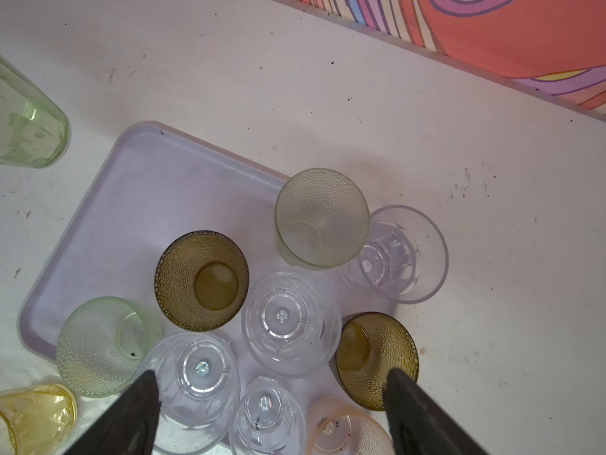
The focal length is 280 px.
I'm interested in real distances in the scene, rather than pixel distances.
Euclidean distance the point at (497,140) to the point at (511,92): 8.7 cm
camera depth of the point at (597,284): 40.7 cm
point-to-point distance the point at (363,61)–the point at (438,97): 12.1 cm
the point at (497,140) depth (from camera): 43.6 cm
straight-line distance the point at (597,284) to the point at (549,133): 20.3 cm
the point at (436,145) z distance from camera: 41.6 cm
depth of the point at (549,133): 45.5 cm
